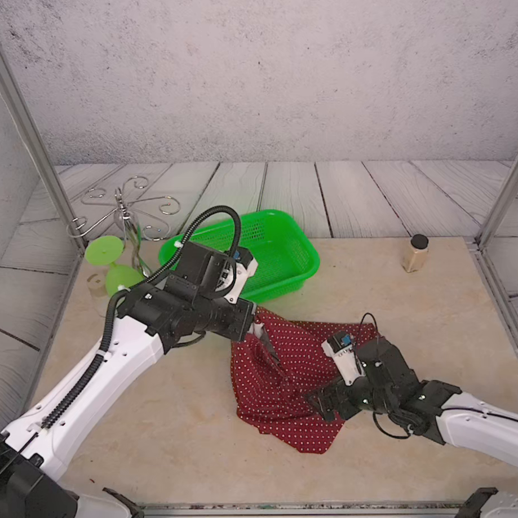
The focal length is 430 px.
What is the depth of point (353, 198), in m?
1.17
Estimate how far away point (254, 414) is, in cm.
87.6
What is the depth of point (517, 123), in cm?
99.8
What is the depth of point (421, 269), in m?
1.16
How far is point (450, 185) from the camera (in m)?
1.14
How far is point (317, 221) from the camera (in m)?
1.23
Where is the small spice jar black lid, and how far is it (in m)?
(412, 262), 1.124 m
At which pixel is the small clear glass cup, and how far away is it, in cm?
(97, 286), 99.9 cm
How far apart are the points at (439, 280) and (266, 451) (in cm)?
64.4
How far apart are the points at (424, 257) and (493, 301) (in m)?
0.21
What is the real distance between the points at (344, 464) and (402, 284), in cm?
50.8
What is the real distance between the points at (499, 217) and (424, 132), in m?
0.36
